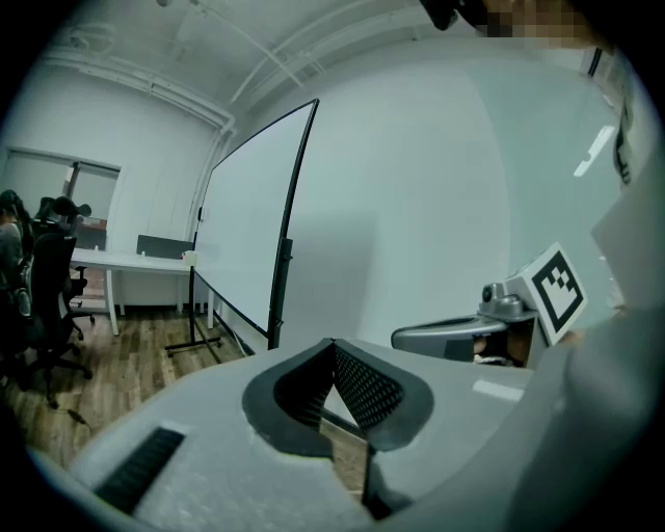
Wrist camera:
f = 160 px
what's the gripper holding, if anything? it doesn't look like it's holding anything.
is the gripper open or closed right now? it's hard to say for sure, since the dark textured pads come together at the top but there's still a gap showing below.
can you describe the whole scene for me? it's a wide fisheye view of a bright office-like room with white walls, exposed pipes on the ceiling and a wood-look floor. a rolling whiteboard stands in the middle, with a white table, black office chairs and a person with dark hair over on the left. the gripper fills the bottom, and on the right there's another grey device with a black and white square marker on it.
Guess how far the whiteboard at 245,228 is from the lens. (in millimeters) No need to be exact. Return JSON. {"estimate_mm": 583}
